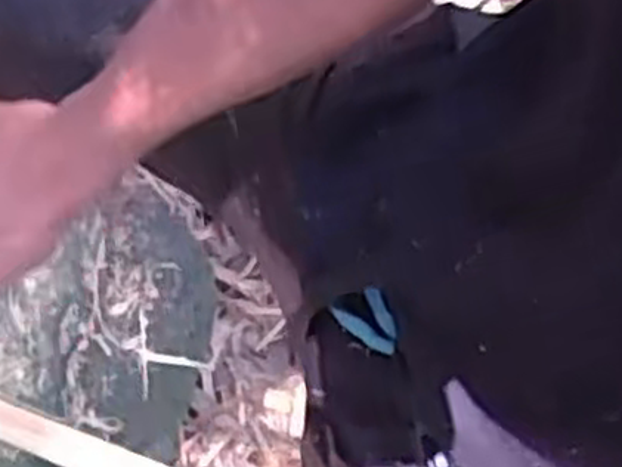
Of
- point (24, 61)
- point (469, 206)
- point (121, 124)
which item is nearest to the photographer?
point (469, 206)

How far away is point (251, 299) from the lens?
1303 mm

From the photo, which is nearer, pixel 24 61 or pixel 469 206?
pixel 469 206

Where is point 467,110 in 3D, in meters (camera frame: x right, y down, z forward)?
(0.057, -0.045, 0.408)

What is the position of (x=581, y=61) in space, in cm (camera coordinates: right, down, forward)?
(7.1, -4.5, 29.5)

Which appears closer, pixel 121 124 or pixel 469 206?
pixel 469 206

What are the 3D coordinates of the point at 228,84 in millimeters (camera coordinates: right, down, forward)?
(-38, -67, 487)

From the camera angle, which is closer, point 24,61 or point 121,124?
point 121,124

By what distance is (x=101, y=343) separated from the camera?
1058mm

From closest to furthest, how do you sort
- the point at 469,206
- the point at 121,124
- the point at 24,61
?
1. the point at 469,206
2. the point at 121,124
3. the point at 24,61

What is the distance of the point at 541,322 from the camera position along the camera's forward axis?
1.094ft

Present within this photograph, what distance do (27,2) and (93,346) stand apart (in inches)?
17.86

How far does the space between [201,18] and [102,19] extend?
19.5 centimetres

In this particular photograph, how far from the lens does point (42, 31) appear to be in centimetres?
68.5

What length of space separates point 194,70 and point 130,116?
0.040 m

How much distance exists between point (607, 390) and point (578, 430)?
0.021 meters

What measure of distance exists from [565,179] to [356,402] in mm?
212

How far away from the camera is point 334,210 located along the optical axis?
0.568 meters

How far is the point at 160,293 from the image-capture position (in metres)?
1.105

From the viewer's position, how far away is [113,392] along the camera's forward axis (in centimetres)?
107.2

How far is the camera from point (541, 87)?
323mm

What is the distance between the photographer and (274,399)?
1.344 m

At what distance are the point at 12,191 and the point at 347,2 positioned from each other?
7.50 inches
